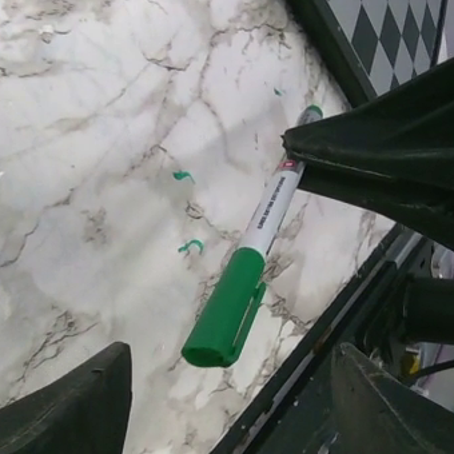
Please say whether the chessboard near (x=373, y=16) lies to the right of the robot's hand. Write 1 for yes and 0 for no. 1
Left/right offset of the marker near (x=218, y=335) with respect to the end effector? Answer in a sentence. Taken left-right from the claw, the marker is located 0.3 centimeters to the left.
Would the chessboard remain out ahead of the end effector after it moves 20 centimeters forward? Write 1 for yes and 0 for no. 1
